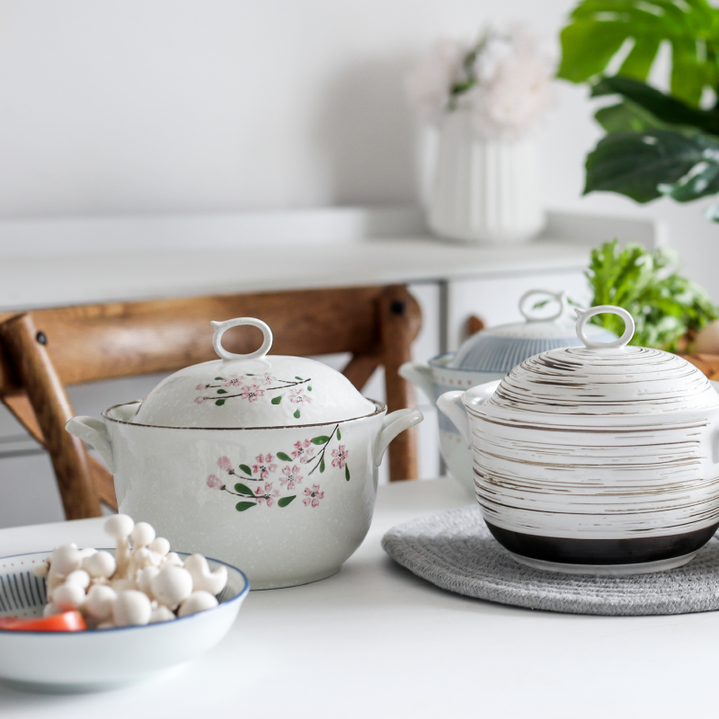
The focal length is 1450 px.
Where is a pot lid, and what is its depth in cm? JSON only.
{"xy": [252, 391], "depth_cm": 104.9}
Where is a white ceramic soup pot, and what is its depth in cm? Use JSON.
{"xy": [251, 461], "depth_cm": 102.9}
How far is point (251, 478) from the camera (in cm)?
103.2
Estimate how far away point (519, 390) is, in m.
1.043
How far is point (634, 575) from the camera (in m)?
1.052
